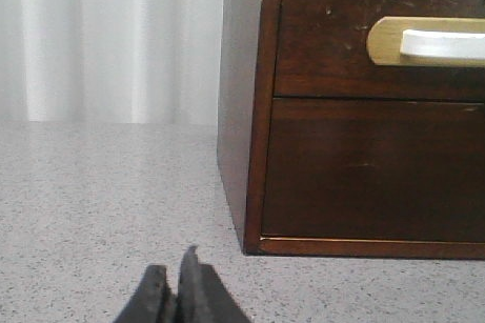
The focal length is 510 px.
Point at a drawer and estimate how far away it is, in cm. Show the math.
Position in the image: (362, 169)
Edge pixels: (389, 240), (392, 101)
Apparent size = sqrt((392 - 389)^2 + (240 - 101)^2) = 139 px
True size ≈ 10.0 cm
Depth = focal length * true size / apparent size = 510 * 10.0 / 139 = 36.7 cm
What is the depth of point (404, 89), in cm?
33.5
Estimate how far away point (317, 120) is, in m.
0.343
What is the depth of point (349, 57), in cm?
32.9
